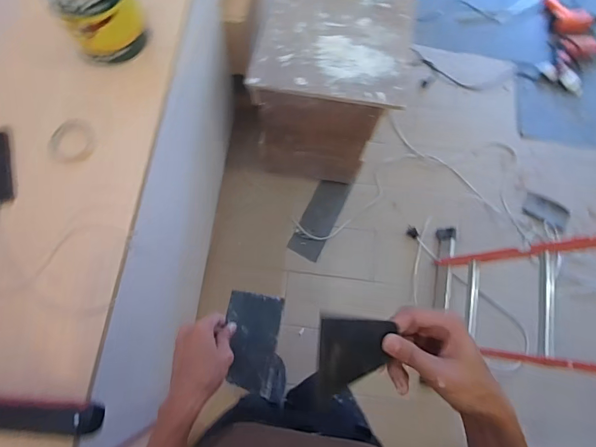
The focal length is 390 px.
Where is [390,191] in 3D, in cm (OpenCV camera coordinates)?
(37.3, -13.6, 163.2)

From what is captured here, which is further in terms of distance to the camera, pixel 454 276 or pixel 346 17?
pixel 454 276

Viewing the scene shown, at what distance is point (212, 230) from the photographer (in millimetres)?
1526

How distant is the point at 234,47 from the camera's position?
1.392 metres

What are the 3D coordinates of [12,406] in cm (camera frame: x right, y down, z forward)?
(-47.3, 30.2, 63.5)

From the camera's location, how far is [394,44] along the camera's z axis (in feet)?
3.893

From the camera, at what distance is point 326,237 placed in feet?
5.357

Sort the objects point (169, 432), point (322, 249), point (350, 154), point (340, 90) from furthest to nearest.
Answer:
point (322, 249), point (350, 154), point (340, 90), point (169, 432)

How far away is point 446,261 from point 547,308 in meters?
0.454

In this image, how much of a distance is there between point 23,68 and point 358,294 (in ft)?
4.337

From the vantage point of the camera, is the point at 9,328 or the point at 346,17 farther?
the point at 346,17

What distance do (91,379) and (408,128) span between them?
1.697 meters

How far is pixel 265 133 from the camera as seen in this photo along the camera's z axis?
1.469m

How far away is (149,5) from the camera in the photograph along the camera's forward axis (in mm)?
866

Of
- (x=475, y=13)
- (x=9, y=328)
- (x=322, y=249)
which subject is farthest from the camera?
(x=475, y=13)

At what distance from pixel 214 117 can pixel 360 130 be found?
0.554 meters

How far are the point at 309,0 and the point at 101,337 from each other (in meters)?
1.113

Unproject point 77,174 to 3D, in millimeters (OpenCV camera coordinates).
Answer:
(-446, -99, 751)

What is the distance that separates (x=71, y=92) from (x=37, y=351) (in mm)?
527

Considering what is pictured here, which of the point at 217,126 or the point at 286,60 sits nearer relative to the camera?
the point at 286,60

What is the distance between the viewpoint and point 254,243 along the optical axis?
1566mm

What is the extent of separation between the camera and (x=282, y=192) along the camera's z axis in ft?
5.298

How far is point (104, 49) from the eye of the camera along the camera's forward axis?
782 millimetres
